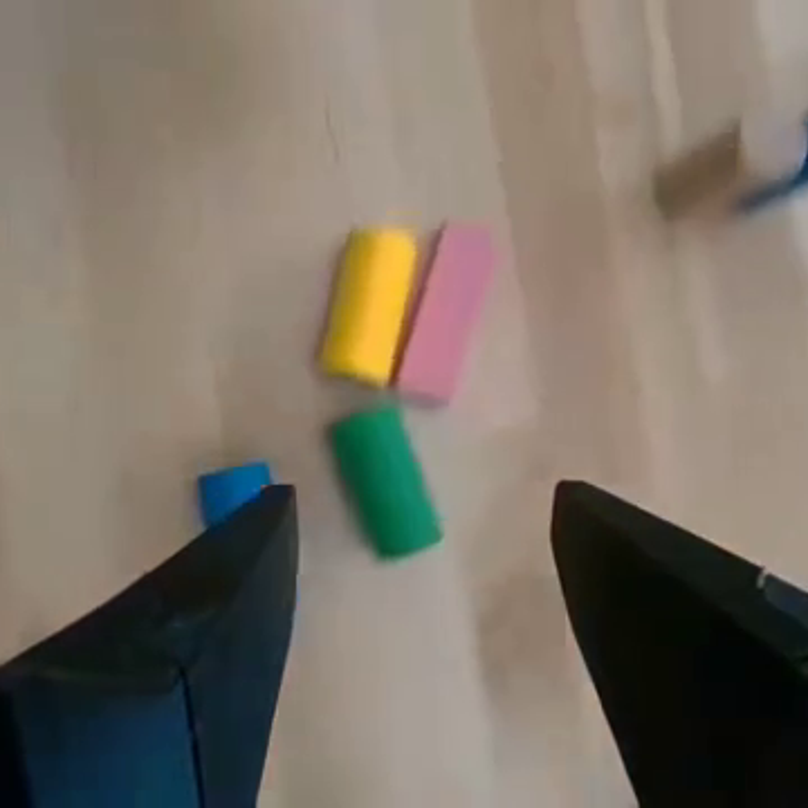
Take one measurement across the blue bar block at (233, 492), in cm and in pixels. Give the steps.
Physical span ≈ 2.9 cm
Opposite edges: (200, 502), (271, 482)
Span in the image = √((271 − 200)² + (502 − 482)²) = 74 px
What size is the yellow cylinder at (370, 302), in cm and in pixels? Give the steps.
Physical span ≈ 6.2 cm
Opposite edges: (353, 378), (388, 229)
Span in the image = √((388 − 353)² + (378 − 229)²) = 153 px
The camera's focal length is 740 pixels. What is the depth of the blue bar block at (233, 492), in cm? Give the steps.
Depth = focal length × physical span / span in the image = 740 × 2.9 / 74 = 29.0 cm
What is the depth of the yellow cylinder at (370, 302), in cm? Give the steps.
Depth = focal length × physical span / span in the image = 740 × 6.2 / 153 = 30.0 cm
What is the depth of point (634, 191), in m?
0.341
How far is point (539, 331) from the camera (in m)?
0.332
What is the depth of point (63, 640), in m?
0.064
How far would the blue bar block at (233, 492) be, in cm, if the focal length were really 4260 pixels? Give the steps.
Depth = focal length × physical span / span in the image = 4260 × 2.9 / 74 = 166.9 cm
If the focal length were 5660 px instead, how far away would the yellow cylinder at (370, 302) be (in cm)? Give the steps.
Depth = focal length × physical span / span in the image = 5660 × 6.2 / 153 = 229.4 cm
